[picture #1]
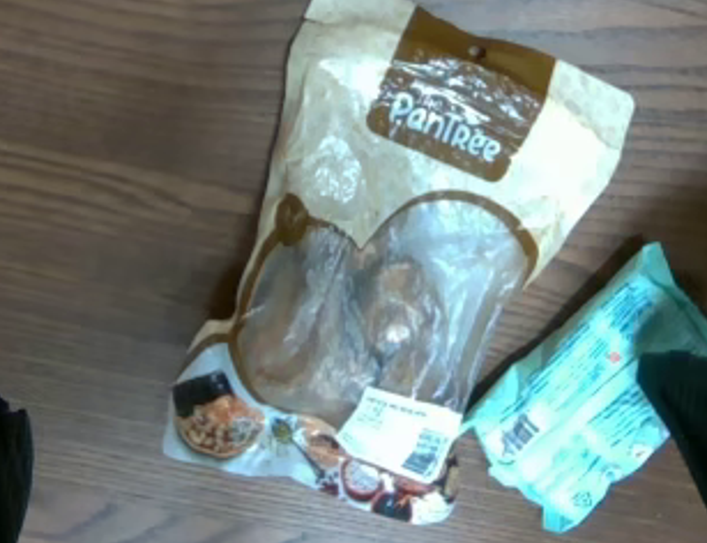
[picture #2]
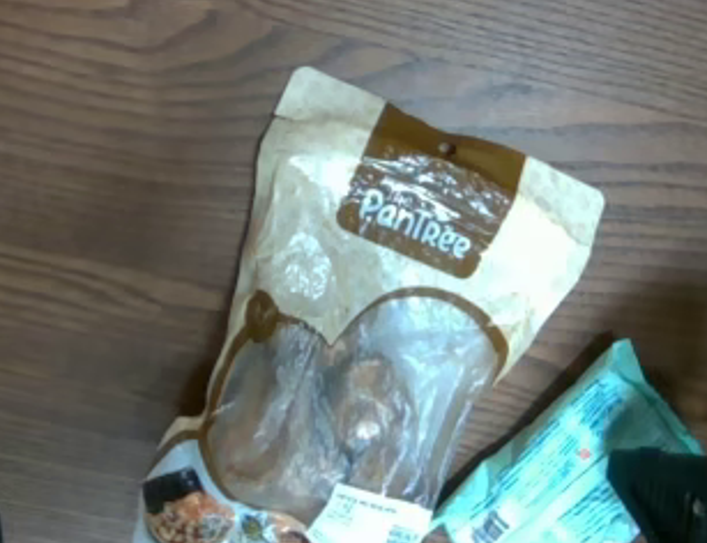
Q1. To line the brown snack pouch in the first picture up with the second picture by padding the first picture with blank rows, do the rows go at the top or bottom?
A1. Top.

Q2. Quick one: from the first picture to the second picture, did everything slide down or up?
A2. Down.

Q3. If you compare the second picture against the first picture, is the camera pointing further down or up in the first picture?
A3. Down.

